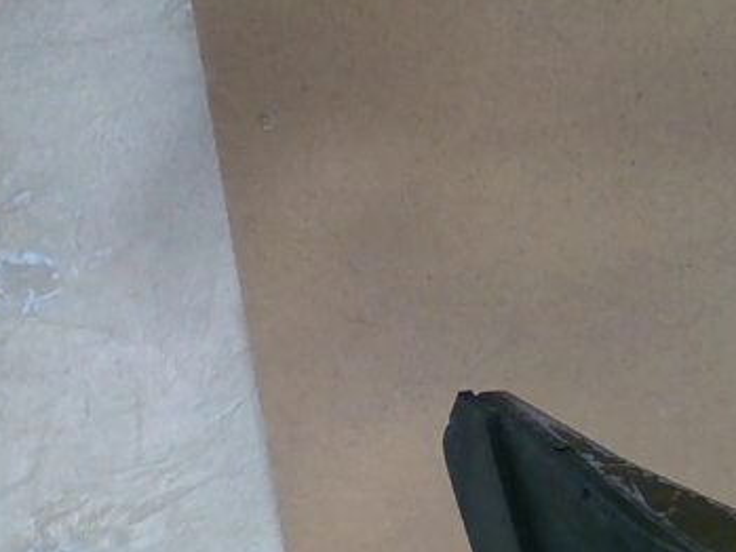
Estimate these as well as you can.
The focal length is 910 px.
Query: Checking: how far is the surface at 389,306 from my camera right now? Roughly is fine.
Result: 22 centimetres
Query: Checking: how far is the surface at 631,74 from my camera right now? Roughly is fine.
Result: 20 centimetres
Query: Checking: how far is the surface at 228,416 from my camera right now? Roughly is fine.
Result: 24 centimetres
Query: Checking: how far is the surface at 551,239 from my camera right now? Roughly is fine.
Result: 21 centimetres
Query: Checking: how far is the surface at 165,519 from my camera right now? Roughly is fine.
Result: 25 centimetres
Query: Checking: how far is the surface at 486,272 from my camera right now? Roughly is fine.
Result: 21 centimetres
